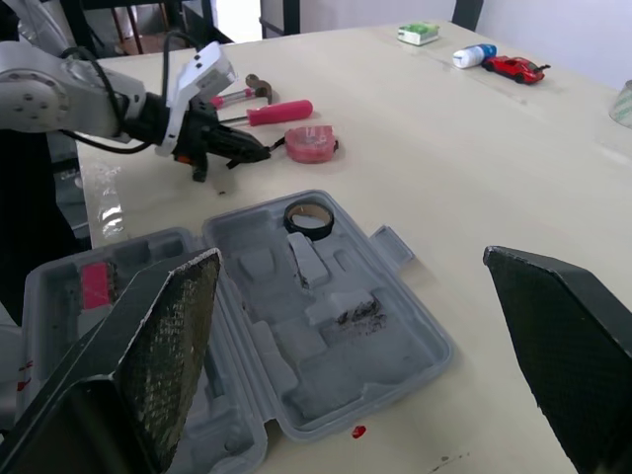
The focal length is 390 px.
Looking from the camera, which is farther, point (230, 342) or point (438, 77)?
point (438, 77)

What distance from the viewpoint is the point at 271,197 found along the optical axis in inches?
15.73

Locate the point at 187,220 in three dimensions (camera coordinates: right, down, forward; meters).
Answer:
(-0.122, -0.016, 0.370)

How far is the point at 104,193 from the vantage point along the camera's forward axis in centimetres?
39.8

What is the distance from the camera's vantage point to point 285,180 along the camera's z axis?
1.383 ft

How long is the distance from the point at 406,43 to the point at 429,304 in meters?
0.67

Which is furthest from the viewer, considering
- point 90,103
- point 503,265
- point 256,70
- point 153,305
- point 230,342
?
point 256,70

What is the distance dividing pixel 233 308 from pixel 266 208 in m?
0.10

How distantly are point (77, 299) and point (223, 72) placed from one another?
0.23 meters

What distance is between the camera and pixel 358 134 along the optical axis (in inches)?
19.83

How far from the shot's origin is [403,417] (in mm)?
236

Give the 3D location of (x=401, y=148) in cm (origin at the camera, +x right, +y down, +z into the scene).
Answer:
(10.6, -11.0, 48.1)

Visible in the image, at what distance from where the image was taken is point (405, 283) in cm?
29.8

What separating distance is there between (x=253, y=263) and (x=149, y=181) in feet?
0.59

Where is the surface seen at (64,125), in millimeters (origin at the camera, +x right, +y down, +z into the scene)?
(-214, -95, 330)

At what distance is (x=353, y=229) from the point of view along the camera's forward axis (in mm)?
343

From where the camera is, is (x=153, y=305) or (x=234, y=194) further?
(x=234, y=194)

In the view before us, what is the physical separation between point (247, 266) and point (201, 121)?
6.51 inches

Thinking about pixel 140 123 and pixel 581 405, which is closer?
pixel 581 405

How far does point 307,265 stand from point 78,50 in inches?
10.72

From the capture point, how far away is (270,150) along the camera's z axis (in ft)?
1.51

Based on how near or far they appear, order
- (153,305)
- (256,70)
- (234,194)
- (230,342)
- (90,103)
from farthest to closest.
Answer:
1. (256,70)
2. (234,194)
3. (90,103)
4. (230,342)
5. (153,305)

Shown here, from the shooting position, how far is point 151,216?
37.3 cm
